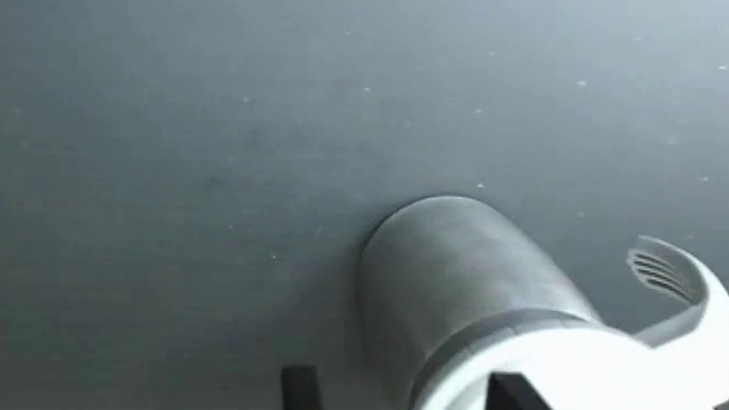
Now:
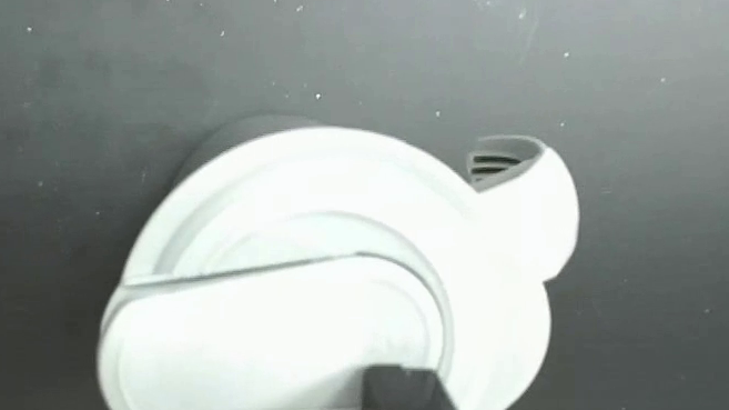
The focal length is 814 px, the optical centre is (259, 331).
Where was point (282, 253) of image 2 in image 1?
hidden
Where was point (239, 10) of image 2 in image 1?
[426, 106]
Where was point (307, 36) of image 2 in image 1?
[481, 134]
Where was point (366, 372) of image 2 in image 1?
moved
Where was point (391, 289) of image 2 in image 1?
out of view
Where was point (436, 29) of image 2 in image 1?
[595, 143]
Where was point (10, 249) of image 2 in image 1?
[197, 276]
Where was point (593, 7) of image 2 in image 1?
out of view
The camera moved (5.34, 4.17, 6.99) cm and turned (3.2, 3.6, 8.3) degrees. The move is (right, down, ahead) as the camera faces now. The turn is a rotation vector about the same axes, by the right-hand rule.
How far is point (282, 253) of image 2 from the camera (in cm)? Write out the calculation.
Same point in image 1: hidden, so can't triangulate
Estimated depth ≈ 17.1 cm
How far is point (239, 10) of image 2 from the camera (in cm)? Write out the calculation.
Same point in image 1: (426, 106)
Lens distortion: small
With the camera's turn undone = (426, 106) rotated by (-3.2, -3.6, -8.3) degrees = (341, 139)
Disparity in y = 139 − 10 = 129 px
Pixels from centre = 139 − 331 = -192 px
Depth = (focal length × move down − pixels from centre × move ahead) ÷ disparity = (814 × 4.17 − (-192) × 6.99) ÷ 129 = (3394.38 − (-1342.08)) ÷ 129 = 4736.46 ÷ 129 = 36.7 cm
